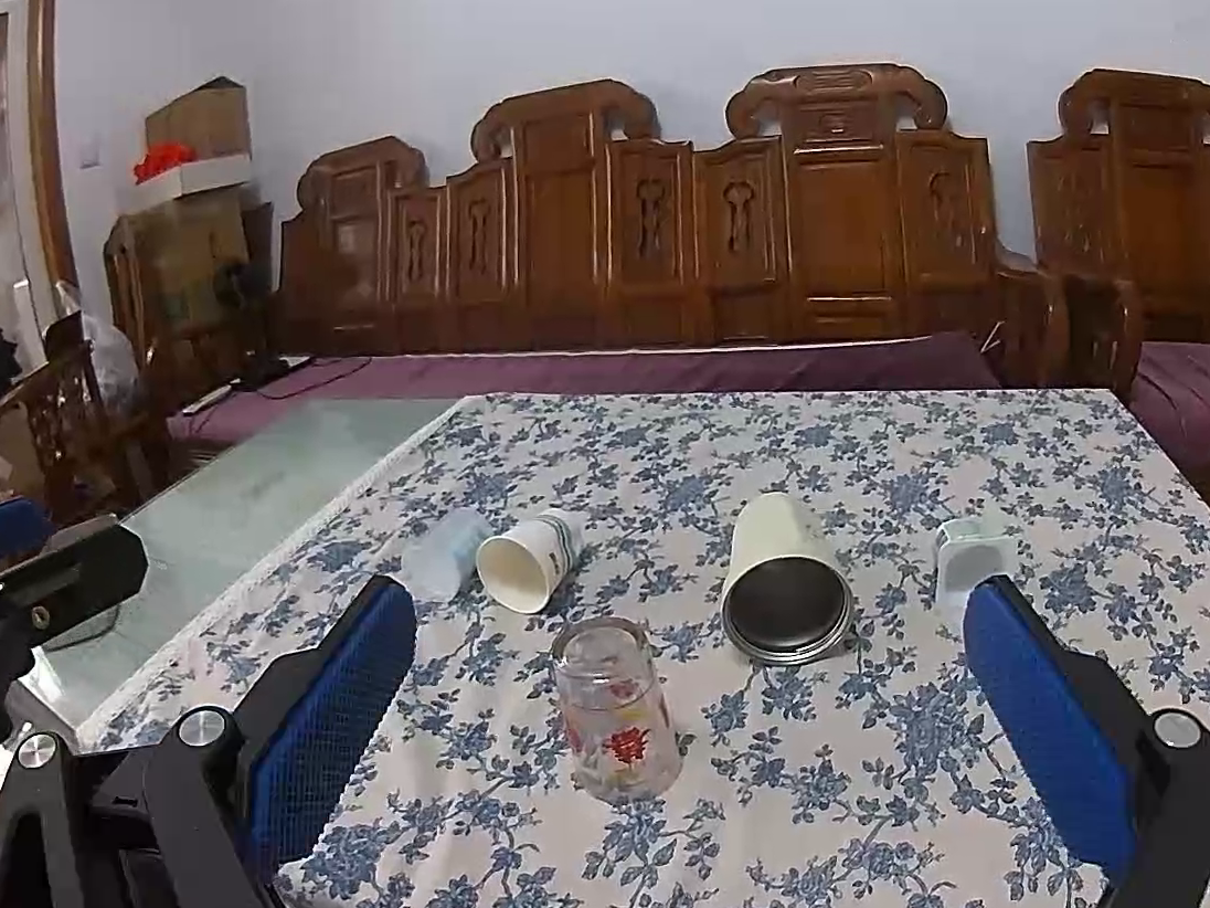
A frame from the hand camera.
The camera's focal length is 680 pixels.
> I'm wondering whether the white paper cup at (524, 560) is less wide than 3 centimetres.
No.
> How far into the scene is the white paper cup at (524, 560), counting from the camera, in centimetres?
52.4 centimetres.
